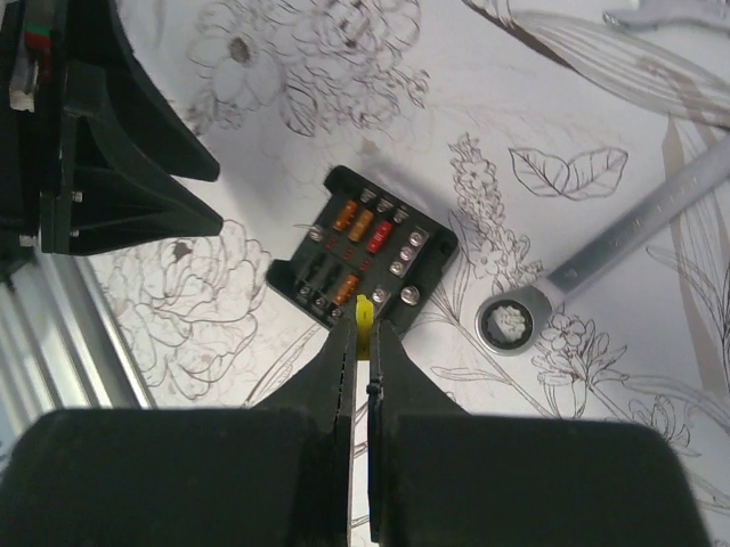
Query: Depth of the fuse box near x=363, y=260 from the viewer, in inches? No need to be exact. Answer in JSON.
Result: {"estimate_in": 10}
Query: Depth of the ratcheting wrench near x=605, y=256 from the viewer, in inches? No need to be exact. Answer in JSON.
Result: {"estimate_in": 10}
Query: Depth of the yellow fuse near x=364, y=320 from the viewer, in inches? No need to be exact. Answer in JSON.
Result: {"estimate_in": 5}
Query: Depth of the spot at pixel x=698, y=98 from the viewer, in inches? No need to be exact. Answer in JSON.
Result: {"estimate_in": 10}
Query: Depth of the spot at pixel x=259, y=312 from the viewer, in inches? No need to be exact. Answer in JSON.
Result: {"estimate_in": 12}
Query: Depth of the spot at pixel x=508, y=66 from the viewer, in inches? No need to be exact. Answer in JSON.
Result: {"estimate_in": 11}
